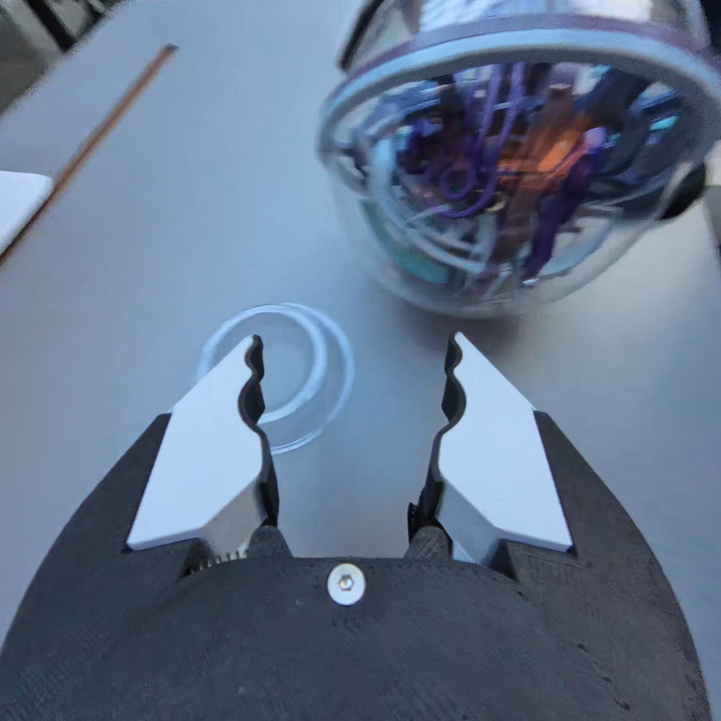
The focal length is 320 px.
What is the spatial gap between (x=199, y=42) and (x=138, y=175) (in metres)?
0.266

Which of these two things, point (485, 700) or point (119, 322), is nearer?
point (485, 700)

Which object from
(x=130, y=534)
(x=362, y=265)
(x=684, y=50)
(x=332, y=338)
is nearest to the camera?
(x=130, y=534)

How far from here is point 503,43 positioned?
8.7 centimetres

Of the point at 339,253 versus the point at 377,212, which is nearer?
the point at 377,212

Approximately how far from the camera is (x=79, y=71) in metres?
0.438

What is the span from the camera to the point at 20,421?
0.743 ft

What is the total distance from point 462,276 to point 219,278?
19.9cm

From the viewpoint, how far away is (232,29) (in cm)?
44.0

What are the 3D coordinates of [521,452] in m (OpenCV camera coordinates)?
(0.038, 0.022, 0.077)

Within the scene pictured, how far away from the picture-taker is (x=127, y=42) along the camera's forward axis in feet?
1.504

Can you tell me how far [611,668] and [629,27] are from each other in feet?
0.459

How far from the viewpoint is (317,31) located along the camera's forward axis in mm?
413

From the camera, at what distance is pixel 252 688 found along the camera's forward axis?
4.0 centimetres

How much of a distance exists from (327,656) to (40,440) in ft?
0.921

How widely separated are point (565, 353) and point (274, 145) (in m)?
0.330

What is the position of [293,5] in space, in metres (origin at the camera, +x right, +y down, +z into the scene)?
(-0.095, -0.501, 0.451)

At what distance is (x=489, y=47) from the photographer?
88 millimetres

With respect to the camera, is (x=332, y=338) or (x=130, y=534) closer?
(x=130, y=534)

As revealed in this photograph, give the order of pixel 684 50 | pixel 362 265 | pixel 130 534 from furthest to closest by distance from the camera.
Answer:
pixel 362 265 > pixel 684 50 > pixel 130 534

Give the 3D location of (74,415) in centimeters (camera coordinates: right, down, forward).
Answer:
(-20.3, 3.9, 22.4)

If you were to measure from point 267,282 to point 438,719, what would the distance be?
255mm

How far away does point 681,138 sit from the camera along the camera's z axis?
0.106 metres
